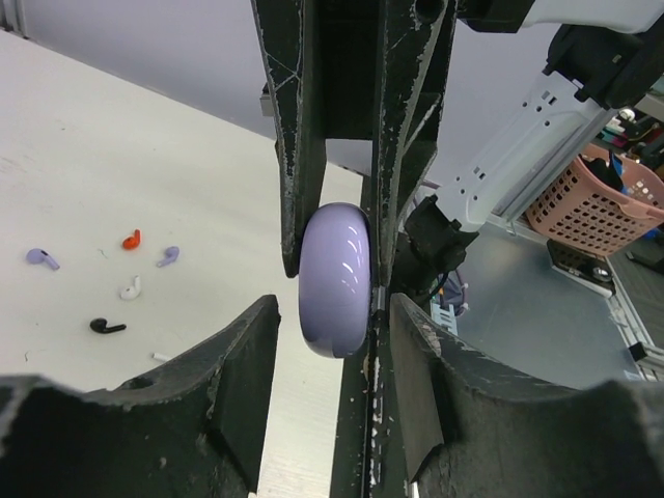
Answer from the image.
Can you tell how far the point at <380, 295> is from the camera? It's 23.1in away.
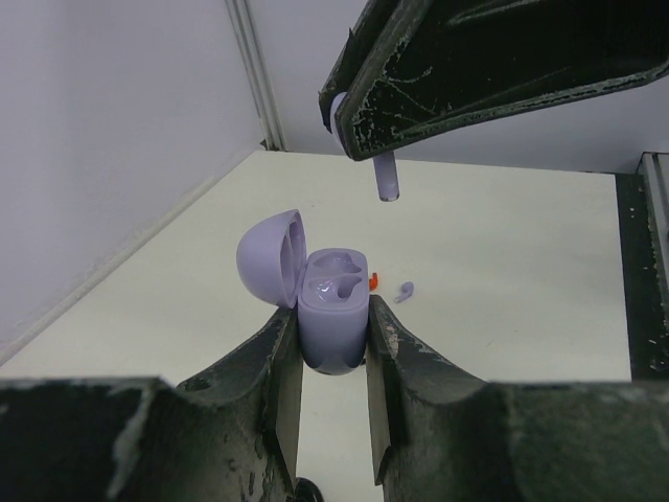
Can you tell how far the point at <619, 103> is from the camera? It's 25.3in away.
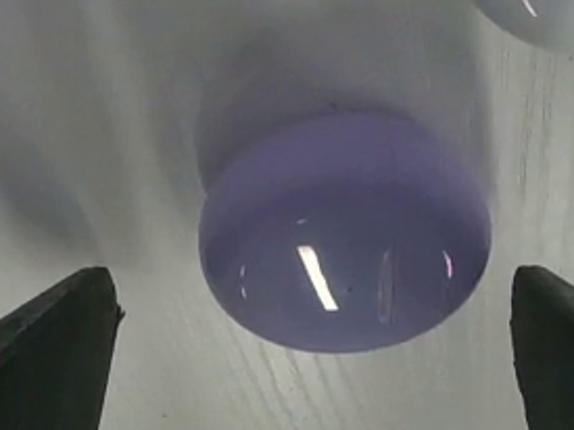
Can you tell how far the point at <547, 305> is from the camera? It's 4.9in away.
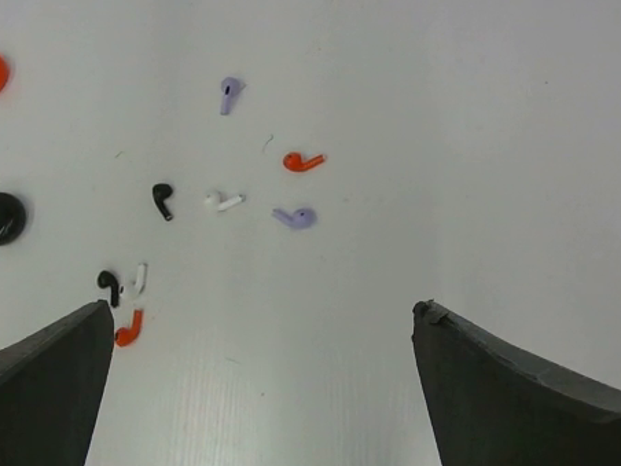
Can you tell how far the point at <514, 21> is from the camera? It's 17.0in away.
